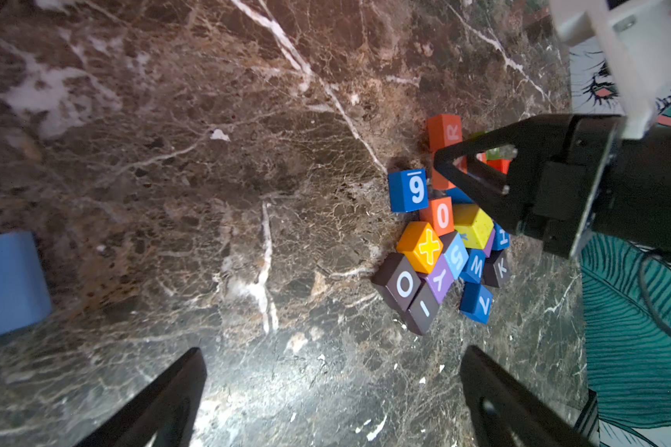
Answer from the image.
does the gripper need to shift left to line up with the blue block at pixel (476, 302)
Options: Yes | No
No
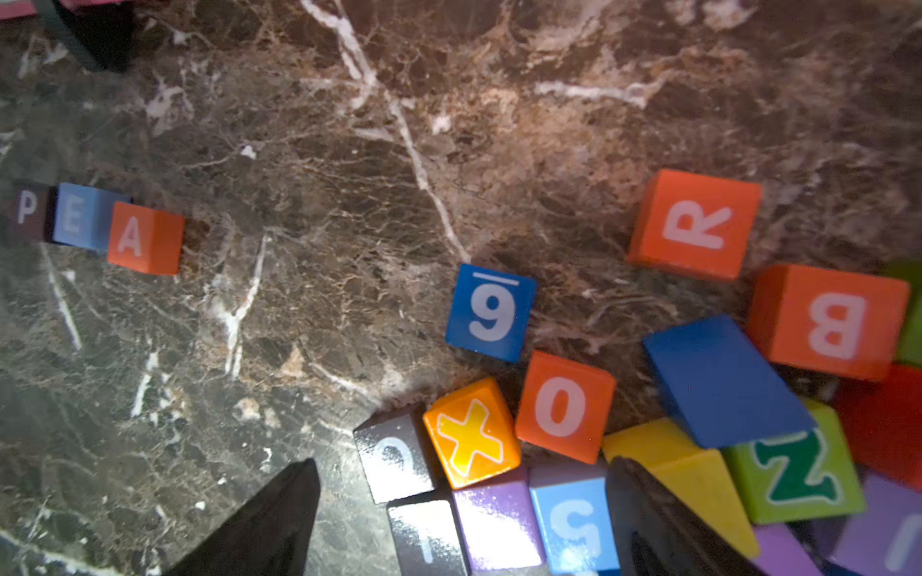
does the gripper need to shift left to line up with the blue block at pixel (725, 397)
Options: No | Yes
No
